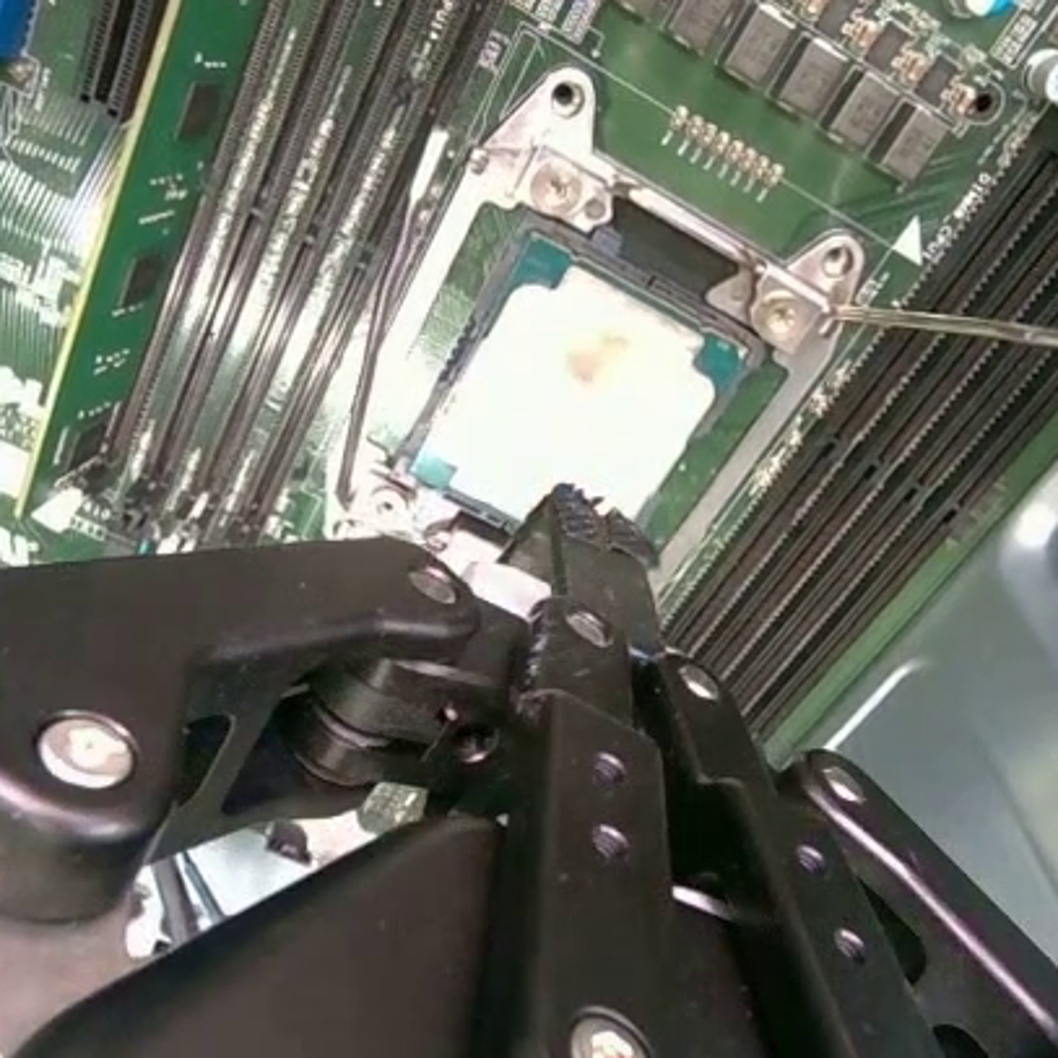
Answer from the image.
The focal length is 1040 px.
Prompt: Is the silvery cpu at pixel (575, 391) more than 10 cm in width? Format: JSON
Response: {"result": false}

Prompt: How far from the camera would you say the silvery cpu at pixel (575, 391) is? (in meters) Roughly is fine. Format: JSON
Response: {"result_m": 0.19}

